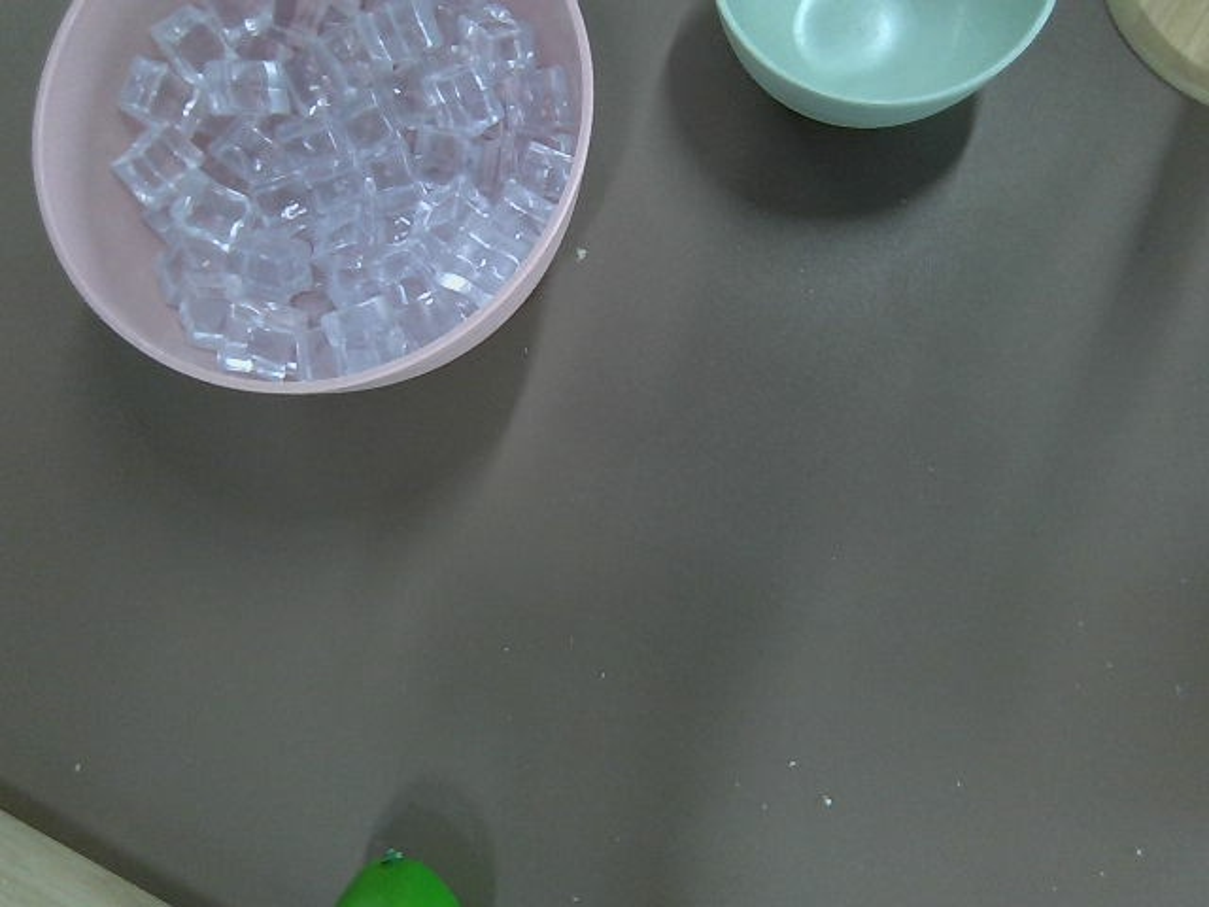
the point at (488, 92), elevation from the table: 50 mm
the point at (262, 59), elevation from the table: 52 mm
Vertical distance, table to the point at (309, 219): 42 mm
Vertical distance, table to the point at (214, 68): 62 mm
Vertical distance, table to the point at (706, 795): 0 mm
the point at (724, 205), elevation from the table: 0 mm
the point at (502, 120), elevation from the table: 49 mm
